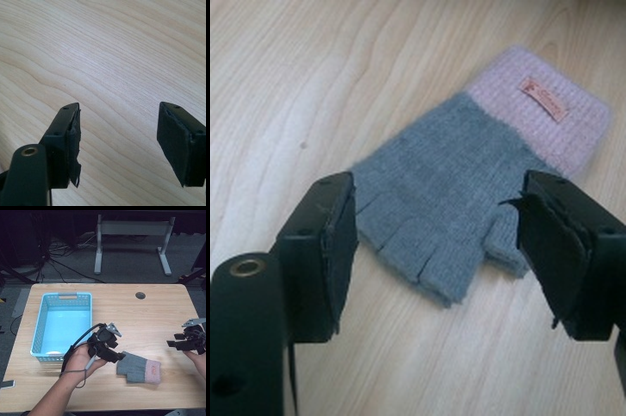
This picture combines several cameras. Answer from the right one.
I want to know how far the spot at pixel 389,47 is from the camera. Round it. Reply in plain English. It's about 26 centimeters away.
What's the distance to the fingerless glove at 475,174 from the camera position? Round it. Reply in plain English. That's 23 centimeters.
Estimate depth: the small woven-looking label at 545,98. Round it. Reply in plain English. The camera is 26 centimeters from the small woven-looking label at 545,98.
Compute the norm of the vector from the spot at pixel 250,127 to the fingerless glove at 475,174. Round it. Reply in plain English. Around 14 centimeters, point to point.
